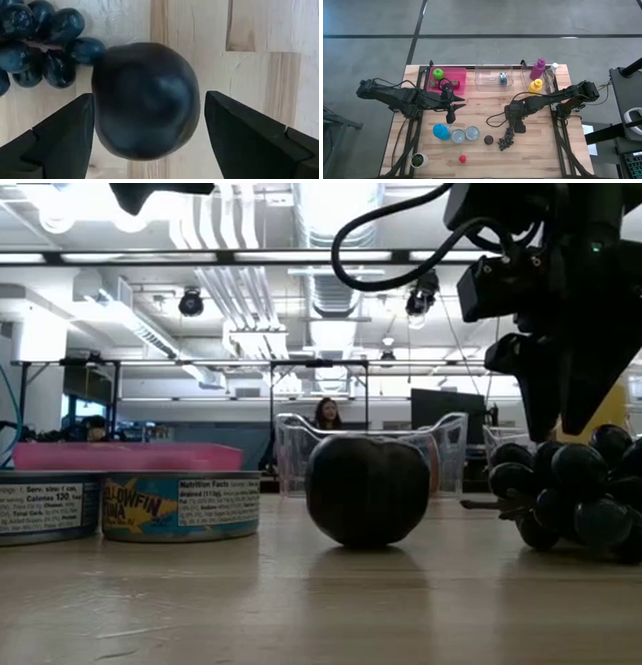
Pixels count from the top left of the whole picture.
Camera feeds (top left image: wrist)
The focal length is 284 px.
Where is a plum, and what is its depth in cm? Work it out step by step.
Location: (147, 101)
Edge pixels: (141, 43), (151, 160)
Size in the image = √((151 - 141)² + (160 - 43)²) = 117 px
Actual size ≈ 5.3 cm
Distance = focal length × actual size / size in the image = 284 × 5.3 / 117 = 12.9 cm
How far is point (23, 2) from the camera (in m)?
0.152
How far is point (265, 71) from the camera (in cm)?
16.3
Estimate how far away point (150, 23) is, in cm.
16.2
